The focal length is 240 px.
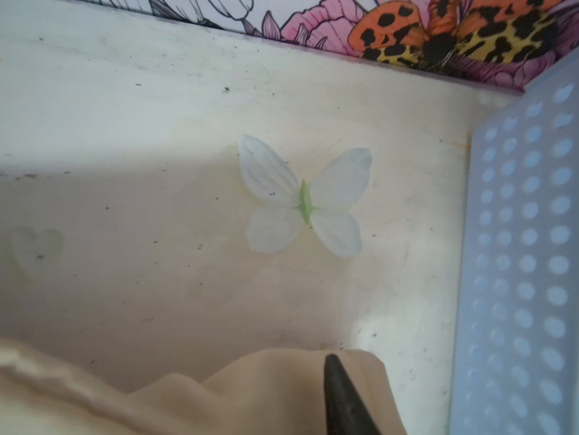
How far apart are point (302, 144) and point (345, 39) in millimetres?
97

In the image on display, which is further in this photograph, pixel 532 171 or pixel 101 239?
pixel 101 239

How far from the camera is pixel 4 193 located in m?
0.171

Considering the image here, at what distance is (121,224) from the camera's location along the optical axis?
174mm

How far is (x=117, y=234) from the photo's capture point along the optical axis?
0.173 meters

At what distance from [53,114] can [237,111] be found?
129 millimetres

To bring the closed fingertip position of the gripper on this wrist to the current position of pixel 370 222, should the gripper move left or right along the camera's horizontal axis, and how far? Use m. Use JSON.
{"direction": "right", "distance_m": 0.062}

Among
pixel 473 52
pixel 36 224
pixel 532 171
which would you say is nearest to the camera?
pixel 532 171

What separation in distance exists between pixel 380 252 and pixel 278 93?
5.52 inches

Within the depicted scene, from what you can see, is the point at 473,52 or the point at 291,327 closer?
the point at 291,327

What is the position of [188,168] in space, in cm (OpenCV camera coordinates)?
(-7.4, -3.3, 18.3)

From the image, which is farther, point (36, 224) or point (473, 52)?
point (473, 52)

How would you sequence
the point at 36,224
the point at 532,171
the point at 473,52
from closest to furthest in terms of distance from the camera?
the point at 532,171 → the point at 36,224 → the point at 473,52

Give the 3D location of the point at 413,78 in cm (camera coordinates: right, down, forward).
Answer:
(10.4, -10.7, 20.6)

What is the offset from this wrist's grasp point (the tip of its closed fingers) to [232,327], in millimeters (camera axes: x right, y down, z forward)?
(-41, 18, 78)

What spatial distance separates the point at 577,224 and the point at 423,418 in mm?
153

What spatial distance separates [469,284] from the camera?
0.572 feet

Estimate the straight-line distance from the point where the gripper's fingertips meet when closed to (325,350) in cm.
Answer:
8.6

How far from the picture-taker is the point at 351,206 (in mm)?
188

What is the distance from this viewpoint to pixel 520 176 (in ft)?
0.488

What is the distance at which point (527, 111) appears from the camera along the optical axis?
15.2cm

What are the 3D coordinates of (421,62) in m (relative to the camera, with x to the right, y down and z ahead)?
(0.119, -0.130, 0.223)

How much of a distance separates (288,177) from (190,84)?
3.93 inches

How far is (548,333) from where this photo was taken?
0.116 m

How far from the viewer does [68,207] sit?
173 millimetres

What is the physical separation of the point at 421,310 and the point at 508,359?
0.055 metres

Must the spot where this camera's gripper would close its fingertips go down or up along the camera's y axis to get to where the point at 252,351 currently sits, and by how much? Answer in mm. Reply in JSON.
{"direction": "down", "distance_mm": 33}
